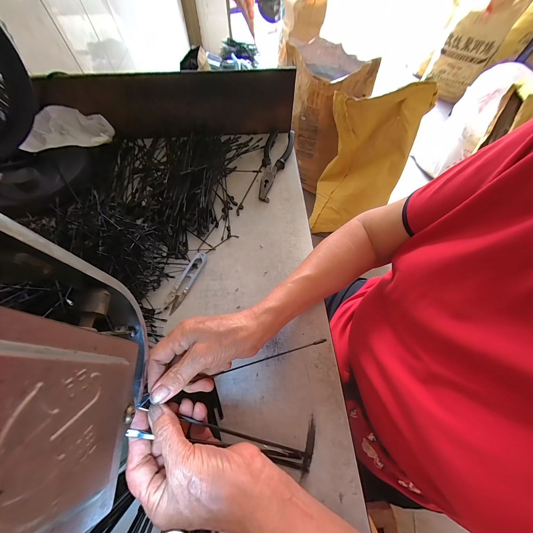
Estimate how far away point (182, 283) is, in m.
0.33
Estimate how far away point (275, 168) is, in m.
0.43
